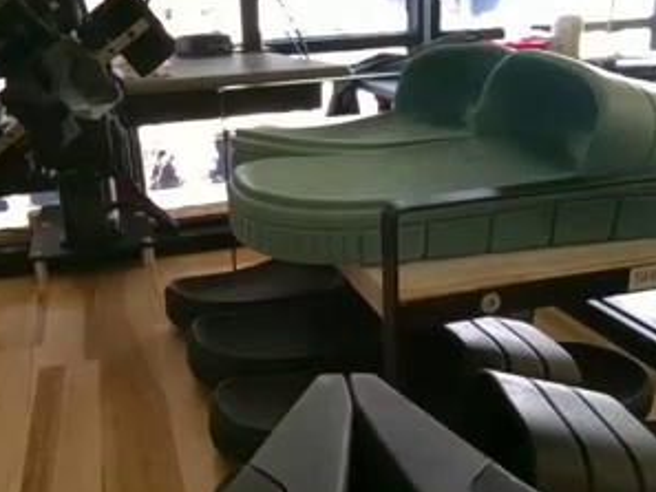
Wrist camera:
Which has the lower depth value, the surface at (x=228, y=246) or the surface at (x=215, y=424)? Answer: The surface at (x=215, y=424)
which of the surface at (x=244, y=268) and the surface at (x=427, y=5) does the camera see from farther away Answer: The surface at (x=427, y=5)
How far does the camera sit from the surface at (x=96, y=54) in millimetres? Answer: 559 millimeters
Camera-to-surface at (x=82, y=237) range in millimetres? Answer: 716 millimeters
